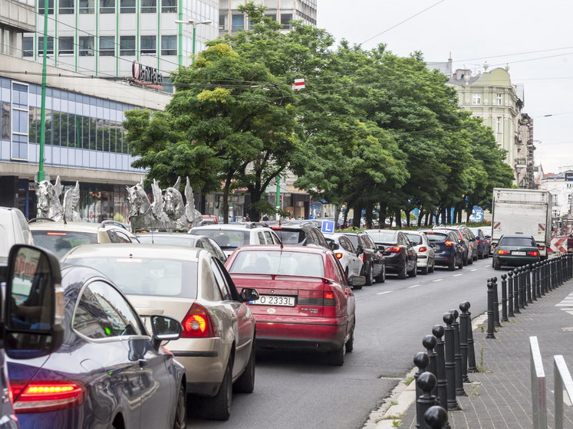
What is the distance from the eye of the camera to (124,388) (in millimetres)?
5112

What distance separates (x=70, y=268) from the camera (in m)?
5.28

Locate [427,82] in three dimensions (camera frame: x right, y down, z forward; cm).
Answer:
(930, -872, 6817)

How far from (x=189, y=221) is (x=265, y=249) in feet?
100

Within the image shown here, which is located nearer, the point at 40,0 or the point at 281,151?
the point at 281,151

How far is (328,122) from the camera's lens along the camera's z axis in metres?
51.4

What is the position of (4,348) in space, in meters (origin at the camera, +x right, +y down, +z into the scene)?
(-0.78, 0.37, 2.87)

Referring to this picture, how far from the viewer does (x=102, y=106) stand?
65.4 metres

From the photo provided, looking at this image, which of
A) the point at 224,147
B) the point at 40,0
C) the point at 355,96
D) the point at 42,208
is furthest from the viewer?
the point at 40,0

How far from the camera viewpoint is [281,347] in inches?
479

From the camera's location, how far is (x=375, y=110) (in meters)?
64.8

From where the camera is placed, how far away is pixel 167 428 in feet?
20.2

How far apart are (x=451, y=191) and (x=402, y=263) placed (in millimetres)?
43928

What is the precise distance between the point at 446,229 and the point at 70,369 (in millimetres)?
41931

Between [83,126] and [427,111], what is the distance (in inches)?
839

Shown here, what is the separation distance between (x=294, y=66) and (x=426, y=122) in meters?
16.6

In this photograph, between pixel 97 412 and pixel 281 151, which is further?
pixel 281 151

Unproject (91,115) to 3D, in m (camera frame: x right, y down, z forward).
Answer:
(-12.06, -6.15, 63.80)

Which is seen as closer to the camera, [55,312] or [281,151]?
[55,312]

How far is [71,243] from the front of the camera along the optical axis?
51.1 feet

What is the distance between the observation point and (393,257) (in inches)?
1343

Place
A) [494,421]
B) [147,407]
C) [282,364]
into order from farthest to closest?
[282,364], [494,421], [147,407]

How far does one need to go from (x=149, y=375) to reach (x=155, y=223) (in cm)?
3505
